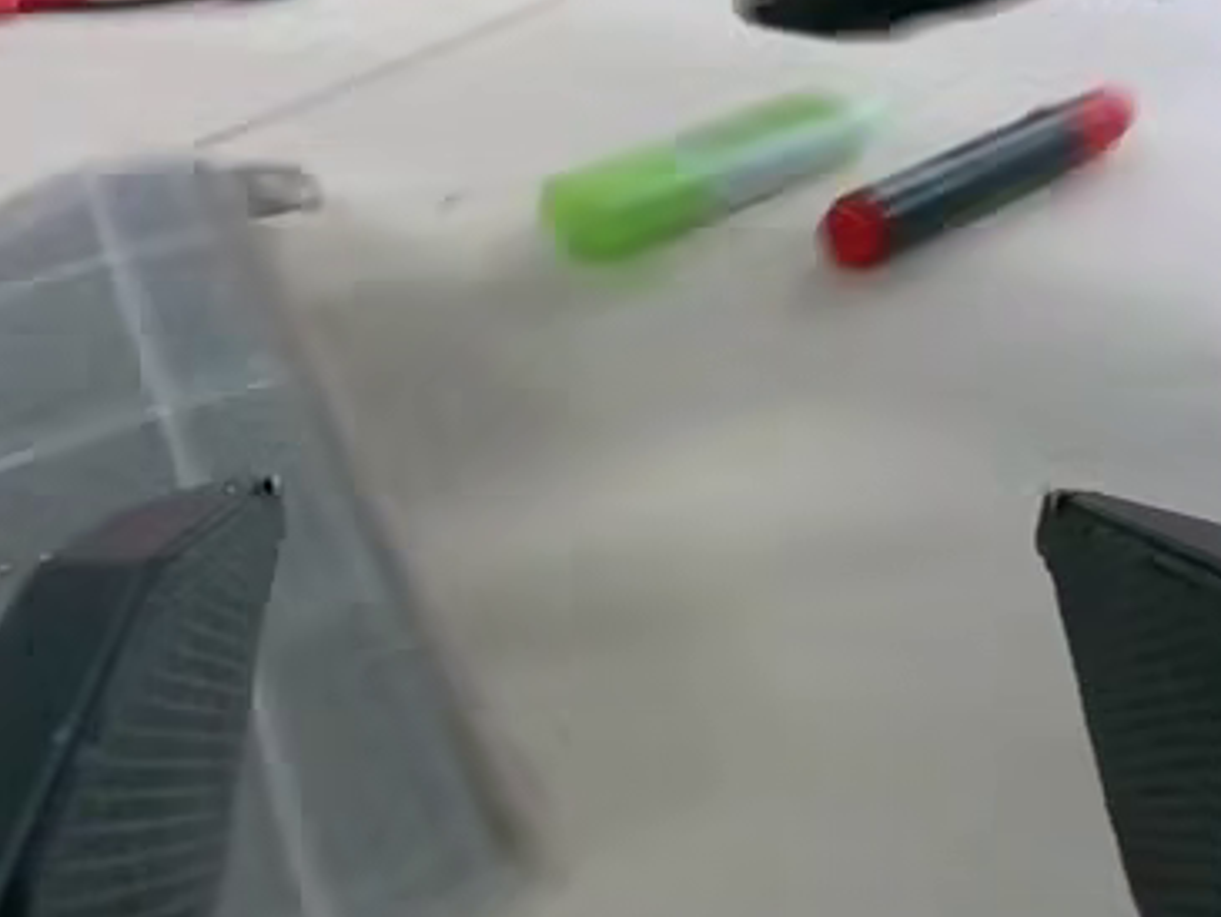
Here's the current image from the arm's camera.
Measure the width of the smooth green marker from the image. Round it. Don't use digits. Two centimetres.
What's the depth to the smooth green marker? Round it. Don't use digits. Thirty-two centimetres.
